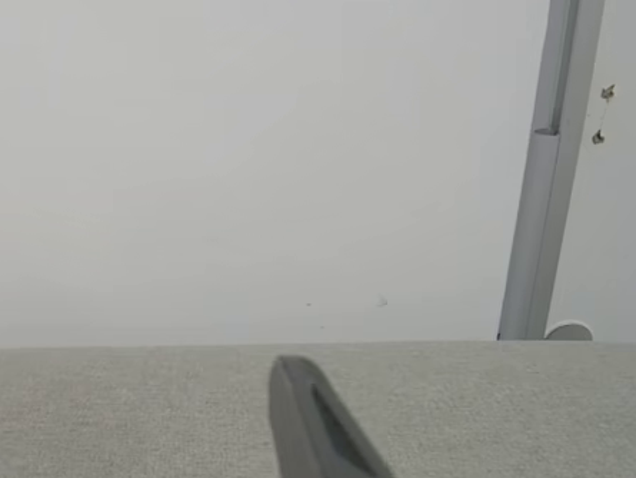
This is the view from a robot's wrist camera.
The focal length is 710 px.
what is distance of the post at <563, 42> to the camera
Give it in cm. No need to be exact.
~67 cm
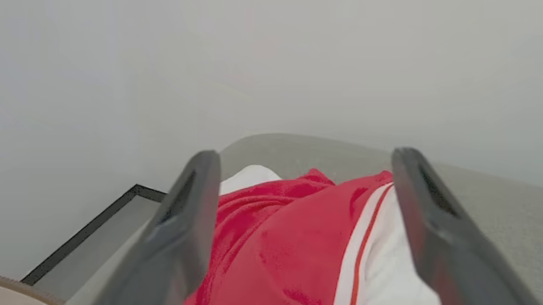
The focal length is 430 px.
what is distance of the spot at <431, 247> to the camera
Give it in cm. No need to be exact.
~8 cm
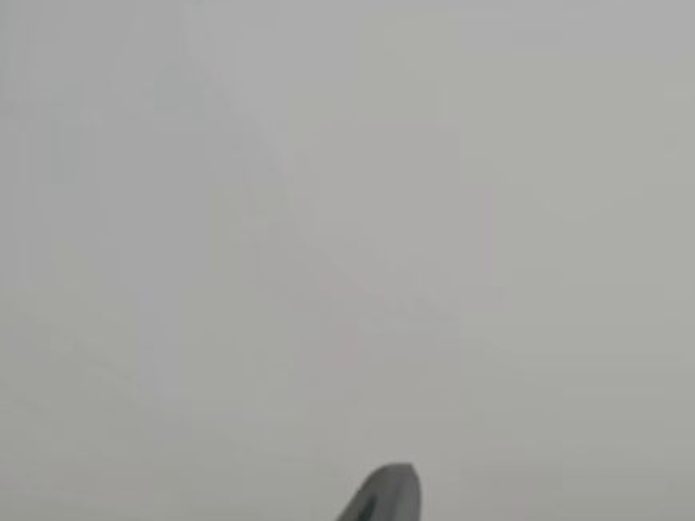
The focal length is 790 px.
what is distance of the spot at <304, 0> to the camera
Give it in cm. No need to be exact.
~56 cm
